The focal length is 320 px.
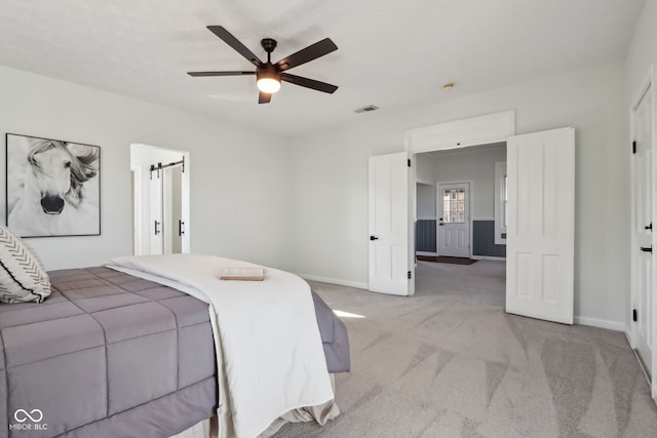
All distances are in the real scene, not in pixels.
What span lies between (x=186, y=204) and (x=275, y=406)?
3.72 m

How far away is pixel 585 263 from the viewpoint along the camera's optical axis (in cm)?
332

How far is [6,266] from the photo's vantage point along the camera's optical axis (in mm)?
1375

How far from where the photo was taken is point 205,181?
15.6ft

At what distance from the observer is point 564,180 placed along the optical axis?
3.31 meters

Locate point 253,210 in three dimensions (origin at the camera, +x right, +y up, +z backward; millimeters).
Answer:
(-1265, 138, -5402)

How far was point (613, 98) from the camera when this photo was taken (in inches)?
125

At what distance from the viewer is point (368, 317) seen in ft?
11.8

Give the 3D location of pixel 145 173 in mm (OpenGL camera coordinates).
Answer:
(-3068, 756, -5395)

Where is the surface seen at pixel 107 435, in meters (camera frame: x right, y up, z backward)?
(-0.78, -0.76, -1.13)

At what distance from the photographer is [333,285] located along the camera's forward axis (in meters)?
5.31

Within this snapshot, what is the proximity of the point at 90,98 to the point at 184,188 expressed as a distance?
148 cm

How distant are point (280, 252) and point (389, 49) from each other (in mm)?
3918

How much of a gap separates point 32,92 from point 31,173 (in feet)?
2.75

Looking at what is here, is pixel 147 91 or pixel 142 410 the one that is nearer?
pixel 142 410

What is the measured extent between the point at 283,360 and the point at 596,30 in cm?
344

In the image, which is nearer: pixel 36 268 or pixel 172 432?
pixel 172 432

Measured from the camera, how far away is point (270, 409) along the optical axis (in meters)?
1.49

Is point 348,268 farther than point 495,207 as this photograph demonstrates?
No

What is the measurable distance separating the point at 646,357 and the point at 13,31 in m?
5.47

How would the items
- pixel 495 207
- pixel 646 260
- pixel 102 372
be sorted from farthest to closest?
1. pixel 495 207
2. pixel 646 260
3. pixel 102 372

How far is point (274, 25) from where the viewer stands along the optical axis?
2.52m

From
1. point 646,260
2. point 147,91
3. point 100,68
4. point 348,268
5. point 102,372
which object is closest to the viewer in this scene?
point 102,372
